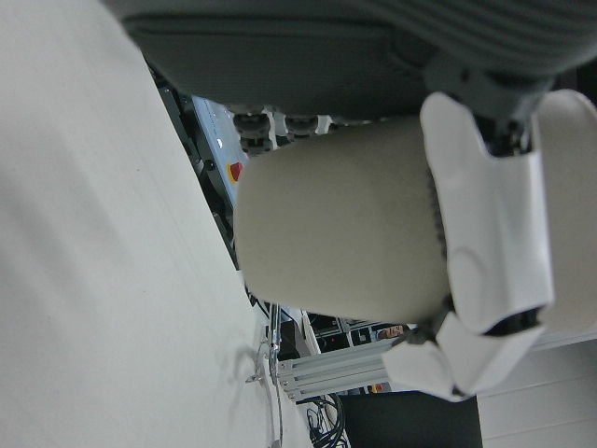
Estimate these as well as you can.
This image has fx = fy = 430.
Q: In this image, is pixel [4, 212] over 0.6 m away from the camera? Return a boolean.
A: false
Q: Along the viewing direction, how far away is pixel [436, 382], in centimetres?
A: It's about 10.4 cm away.
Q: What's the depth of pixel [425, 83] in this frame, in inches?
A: Looks like 3.1 in.
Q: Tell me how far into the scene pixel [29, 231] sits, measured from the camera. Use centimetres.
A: 26.3 cm, roughly.
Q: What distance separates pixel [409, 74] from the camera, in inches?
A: The depth is 3.3 in.
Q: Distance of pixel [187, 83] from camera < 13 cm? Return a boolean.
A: true
